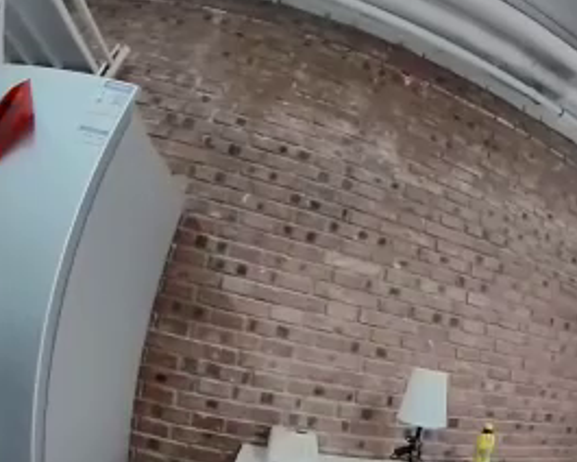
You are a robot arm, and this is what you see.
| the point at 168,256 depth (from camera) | 47 inches |
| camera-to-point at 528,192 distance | 52 inches |
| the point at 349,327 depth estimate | 45 inches |
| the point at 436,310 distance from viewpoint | 46 inches |
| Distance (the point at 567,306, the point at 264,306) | 56 inches |
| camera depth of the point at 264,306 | 45 inches |
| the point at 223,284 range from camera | 46 inches |
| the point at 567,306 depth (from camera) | 46 inches |
